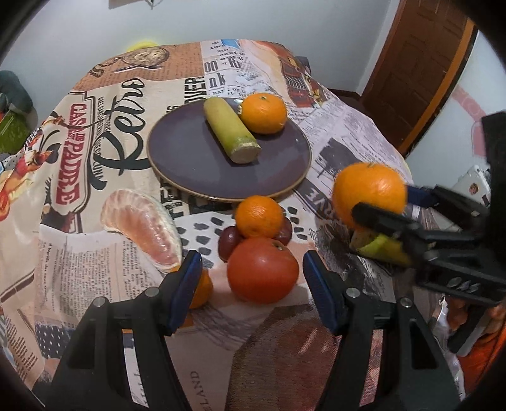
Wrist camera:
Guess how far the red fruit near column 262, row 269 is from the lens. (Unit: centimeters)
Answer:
11.7 centimeters.
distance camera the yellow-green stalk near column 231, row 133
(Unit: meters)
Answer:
0.194 meters.
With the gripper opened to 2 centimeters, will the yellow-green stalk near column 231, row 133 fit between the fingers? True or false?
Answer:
False.
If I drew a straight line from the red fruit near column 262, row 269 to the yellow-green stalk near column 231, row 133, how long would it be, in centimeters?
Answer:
14.1 centimeters.
